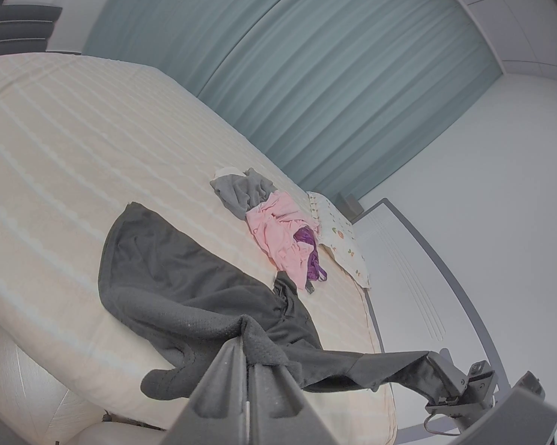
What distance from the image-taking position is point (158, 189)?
0.39m

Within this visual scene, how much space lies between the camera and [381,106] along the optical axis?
1420 mm

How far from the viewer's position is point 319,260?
0.82m

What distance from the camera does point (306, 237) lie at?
680 millimetres

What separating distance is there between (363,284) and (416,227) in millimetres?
505

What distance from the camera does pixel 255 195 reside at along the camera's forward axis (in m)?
0.59

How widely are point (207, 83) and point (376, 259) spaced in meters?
1.82

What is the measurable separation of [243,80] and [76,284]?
5.667ft

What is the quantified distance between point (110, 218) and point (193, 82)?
5.509 feet

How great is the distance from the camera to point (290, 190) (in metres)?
1.23

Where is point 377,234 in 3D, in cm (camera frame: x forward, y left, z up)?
(127.7, -68.0, -7.1)

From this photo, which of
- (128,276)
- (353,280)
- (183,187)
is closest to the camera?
(128,276)

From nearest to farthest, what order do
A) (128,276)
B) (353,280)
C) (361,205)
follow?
(128,276) < (353,280) < (361,205)

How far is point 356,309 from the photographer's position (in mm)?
816

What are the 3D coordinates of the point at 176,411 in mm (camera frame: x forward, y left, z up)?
(158, 123, -244)

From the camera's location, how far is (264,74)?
1350 millimetres

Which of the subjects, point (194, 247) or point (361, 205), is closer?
point (194, 247)

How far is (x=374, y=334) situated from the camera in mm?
779

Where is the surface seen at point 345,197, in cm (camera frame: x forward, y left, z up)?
(182.9, -63.9, 23.9)

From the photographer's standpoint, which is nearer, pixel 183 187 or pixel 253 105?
pixel 183 187

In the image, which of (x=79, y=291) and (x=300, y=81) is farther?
(x=300, y=81)

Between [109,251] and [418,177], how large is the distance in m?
1.83

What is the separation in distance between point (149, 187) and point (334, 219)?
3.209 feet
